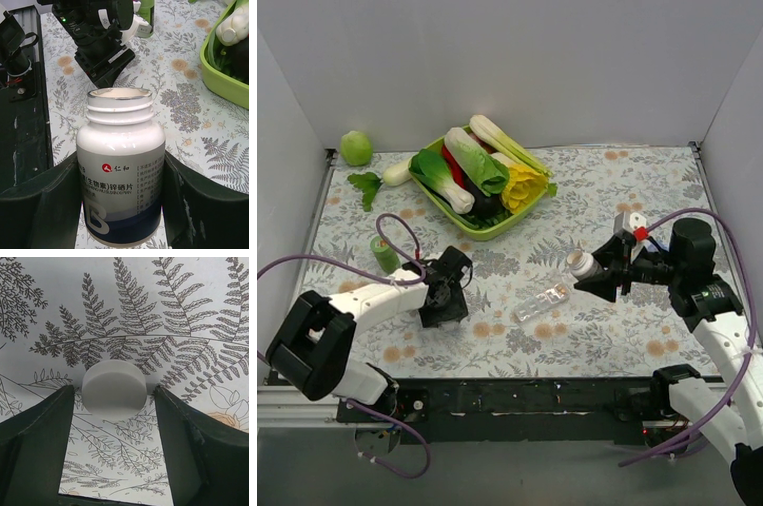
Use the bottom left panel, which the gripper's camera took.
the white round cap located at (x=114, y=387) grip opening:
4 cm
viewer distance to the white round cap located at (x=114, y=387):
13 cm
